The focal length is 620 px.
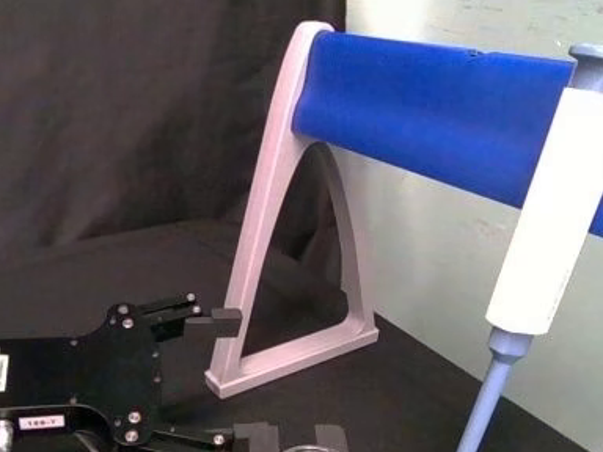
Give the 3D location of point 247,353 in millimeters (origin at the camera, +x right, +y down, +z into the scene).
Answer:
(-49, 116, 553)

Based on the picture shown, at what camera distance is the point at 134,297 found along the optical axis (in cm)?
63.0

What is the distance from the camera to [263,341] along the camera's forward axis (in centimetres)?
57.2

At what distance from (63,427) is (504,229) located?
0.68 metres

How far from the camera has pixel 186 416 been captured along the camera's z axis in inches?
18.11

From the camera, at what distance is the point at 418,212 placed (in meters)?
0.97

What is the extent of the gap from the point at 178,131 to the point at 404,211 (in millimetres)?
404

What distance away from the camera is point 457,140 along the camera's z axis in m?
0.33

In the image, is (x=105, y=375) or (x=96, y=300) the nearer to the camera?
(x=105, y=375)

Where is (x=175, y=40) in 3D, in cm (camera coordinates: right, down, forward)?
(-15.0, -22.0, 72.6)

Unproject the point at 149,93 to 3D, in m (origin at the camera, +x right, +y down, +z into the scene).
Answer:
(-0.181, -0.158, 0.730)

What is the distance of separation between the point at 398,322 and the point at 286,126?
0.70 m

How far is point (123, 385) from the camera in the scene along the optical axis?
0.30 m

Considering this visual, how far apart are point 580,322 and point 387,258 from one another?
0.34m

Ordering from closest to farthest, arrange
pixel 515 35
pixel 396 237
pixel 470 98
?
pixel 470 98 → pixel 515 35 → pixel 396 237

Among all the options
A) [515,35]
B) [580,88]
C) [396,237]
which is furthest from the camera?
[396,237]

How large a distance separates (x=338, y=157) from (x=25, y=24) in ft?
1.27

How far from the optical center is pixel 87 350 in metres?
0.32

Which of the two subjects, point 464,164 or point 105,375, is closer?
point 105,375

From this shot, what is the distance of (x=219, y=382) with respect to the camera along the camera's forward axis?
1.583ft

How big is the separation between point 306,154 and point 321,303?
34.4cm

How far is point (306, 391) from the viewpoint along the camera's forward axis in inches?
19.68

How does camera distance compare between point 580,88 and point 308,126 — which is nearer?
point 580,88
